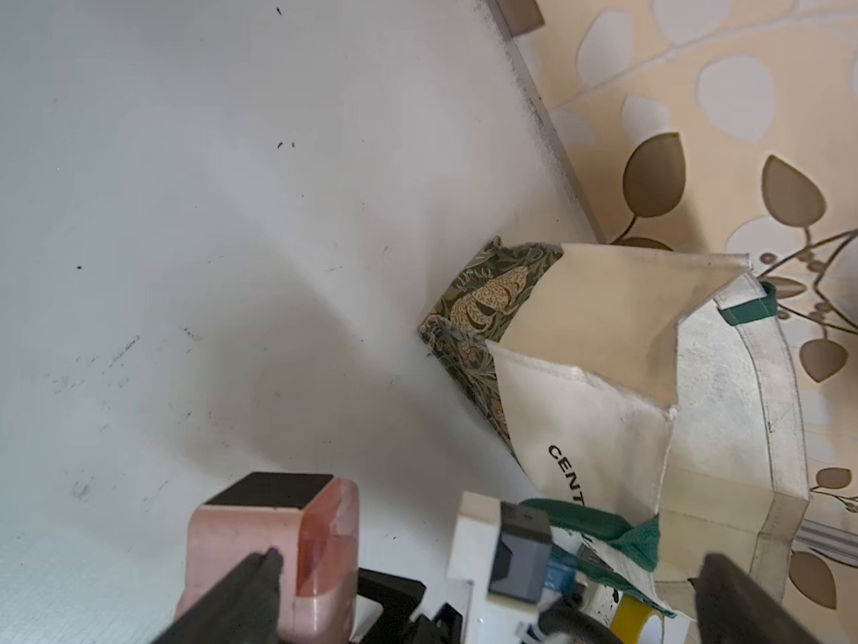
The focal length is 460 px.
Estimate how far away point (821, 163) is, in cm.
41.9
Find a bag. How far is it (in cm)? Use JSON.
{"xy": [615, 352], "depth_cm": 28.5}
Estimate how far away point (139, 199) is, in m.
0.264
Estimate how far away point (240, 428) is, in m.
0.305
